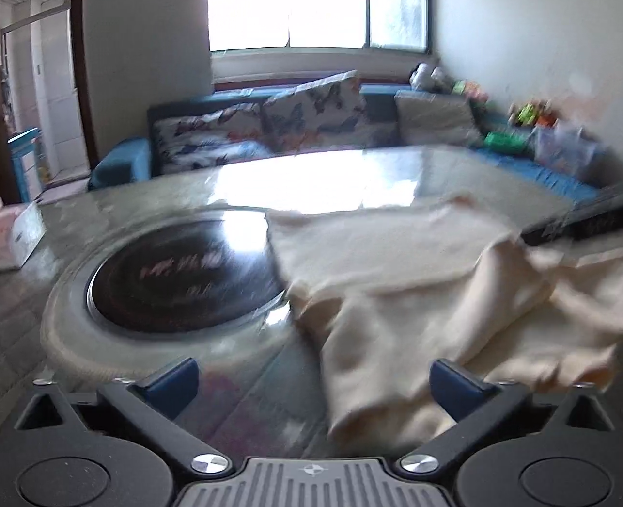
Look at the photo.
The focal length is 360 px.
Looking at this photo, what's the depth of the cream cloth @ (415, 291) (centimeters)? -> about 28 cm
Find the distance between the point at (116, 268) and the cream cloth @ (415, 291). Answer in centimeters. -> about 31 cm
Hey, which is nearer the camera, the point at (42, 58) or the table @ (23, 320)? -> the table @ (23, 320)
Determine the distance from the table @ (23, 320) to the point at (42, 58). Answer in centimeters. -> about 469 cm
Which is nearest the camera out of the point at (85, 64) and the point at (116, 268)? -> the point at (116, 268)
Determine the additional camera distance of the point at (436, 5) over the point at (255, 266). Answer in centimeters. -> about 228 cm
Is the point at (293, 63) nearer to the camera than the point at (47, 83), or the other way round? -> the point at (293, 63)
